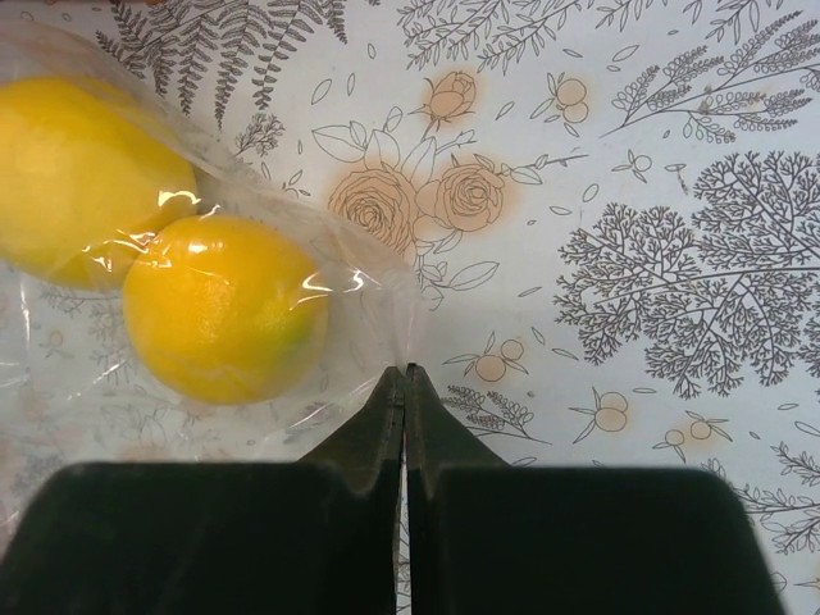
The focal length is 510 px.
The real width of the lemon at [226, 300] is roughly 68mm.
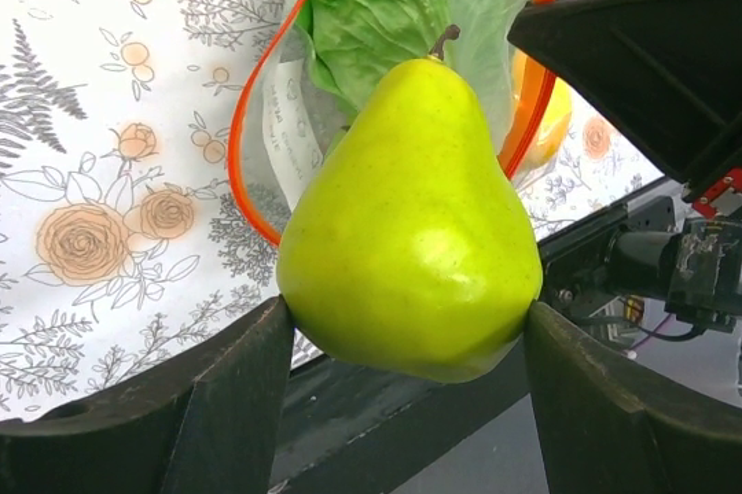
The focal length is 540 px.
The real width of the green pear at [410, 269] is roughly 65mm.
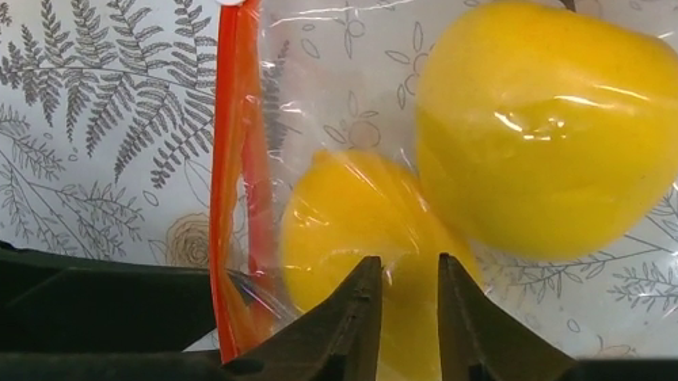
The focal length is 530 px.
The real width of the fruit at [556, 113] is roughly 77mm.
